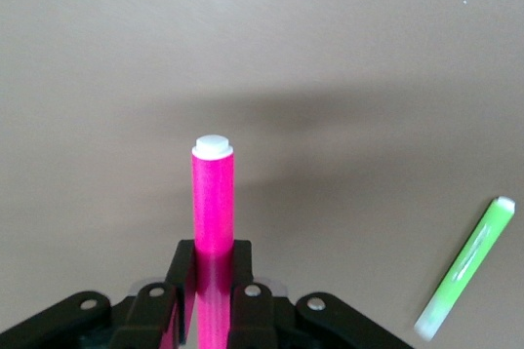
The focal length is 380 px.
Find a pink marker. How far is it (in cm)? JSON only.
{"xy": [213, 205], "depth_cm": 13.3}
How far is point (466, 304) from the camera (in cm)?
31.4
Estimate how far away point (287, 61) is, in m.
0.276
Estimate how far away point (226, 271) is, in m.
0.143
